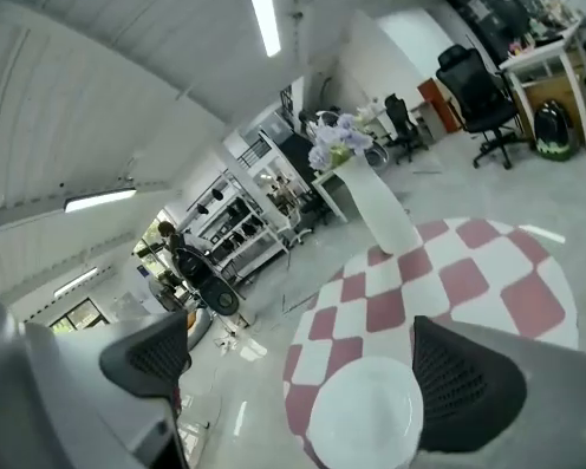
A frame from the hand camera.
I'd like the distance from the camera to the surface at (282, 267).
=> 2.88 meters
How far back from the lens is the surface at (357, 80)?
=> 3.28 meters
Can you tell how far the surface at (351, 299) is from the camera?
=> 0.37 meters
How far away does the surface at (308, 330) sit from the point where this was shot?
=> 0.37 meters
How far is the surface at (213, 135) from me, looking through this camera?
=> 3.18 meters
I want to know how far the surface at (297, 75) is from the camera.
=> 2.85 meters
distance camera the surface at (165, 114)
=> 1.85 meters
